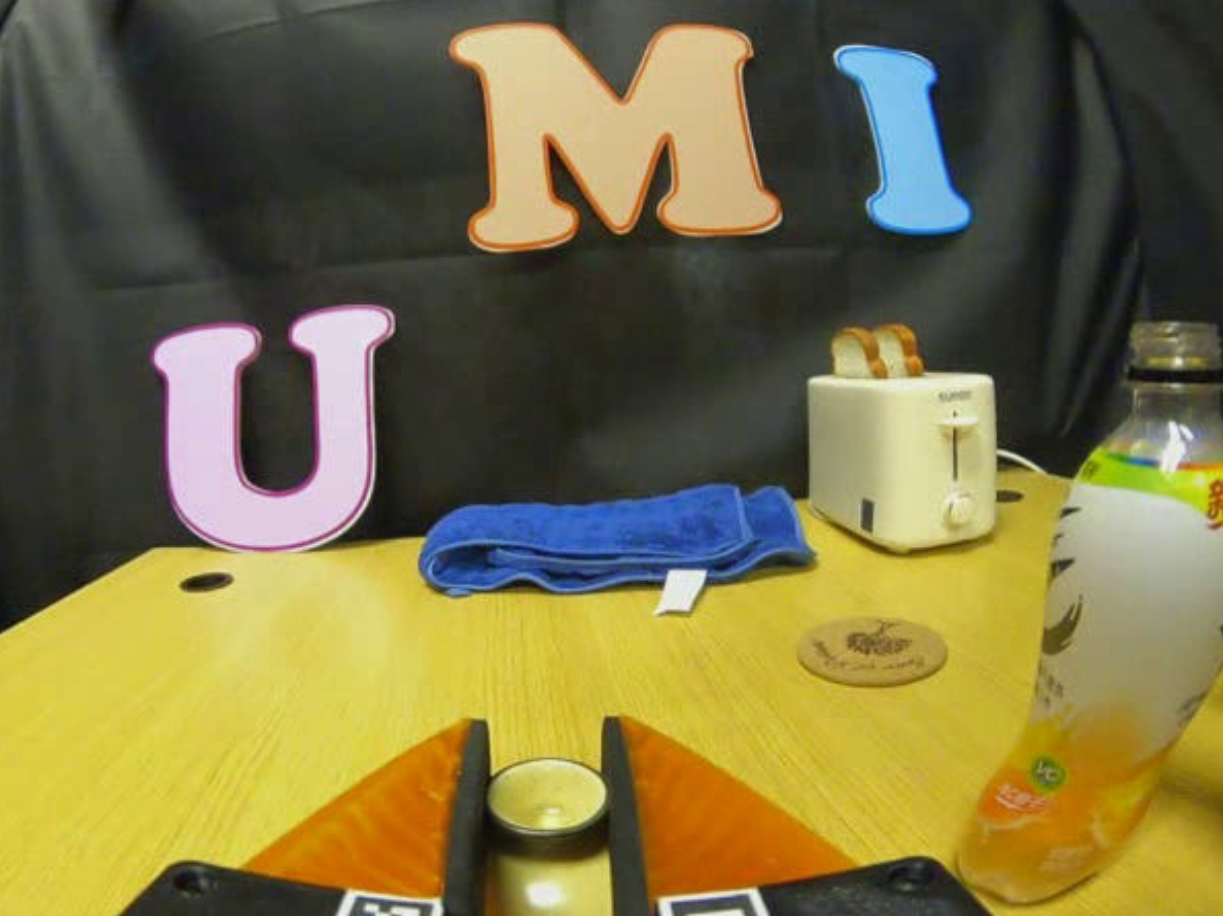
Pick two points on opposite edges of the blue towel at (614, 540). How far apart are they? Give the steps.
True size ≈ 32.8 cm
Opposite edges: (420, 557), (799, 525)
Size in the image = sqrt((799 - 420)^2 + (557 - 525)^2) = 380 px
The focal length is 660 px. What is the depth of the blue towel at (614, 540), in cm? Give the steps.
Depth = focal length * true size / size in the image = 660 * 32.8 / 380 = 57.0 cm
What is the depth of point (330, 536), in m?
0.665
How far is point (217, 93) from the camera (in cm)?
62.8
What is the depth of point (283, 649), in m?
0.399
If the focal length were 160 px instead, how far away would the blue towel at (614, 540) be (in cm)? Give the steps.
Depth = focal length * true size / size in the image = 160 * 32.8 / 380 = 13.8 cm
